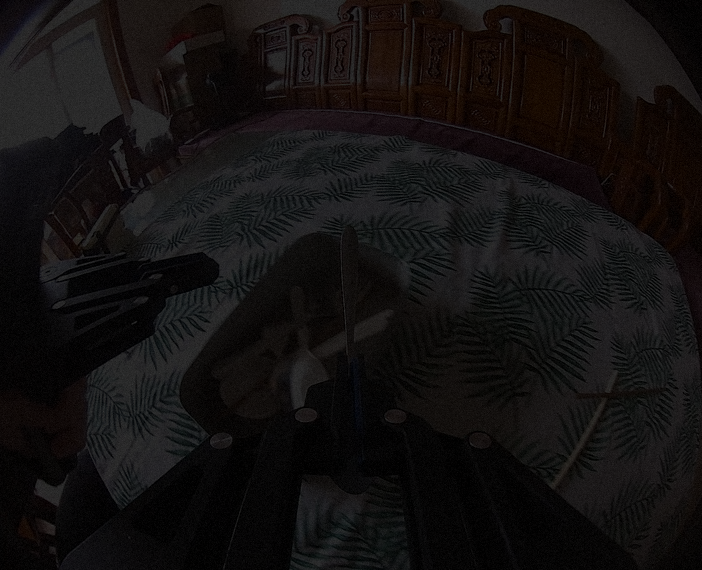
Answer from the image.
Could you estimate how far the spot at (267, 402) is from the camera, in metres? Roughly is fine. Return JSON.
{"answer_m": 0.20}

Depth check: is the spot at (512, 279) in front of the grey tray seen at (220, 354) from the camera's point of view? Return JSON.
{"answer": false}

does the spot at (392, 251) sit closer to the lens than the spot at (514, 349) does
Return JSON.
{"answer": false}

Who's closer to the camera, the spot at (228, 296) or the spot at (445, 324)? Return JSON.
{"answer": "spot at (445, 324)"}

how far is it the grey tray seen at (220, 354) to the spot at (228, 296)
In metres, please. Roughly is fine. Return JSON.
{"answer_m": 0.11}

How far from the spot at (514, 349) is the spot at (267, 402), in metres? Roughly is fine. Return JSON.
{"answer_m": 0.23}

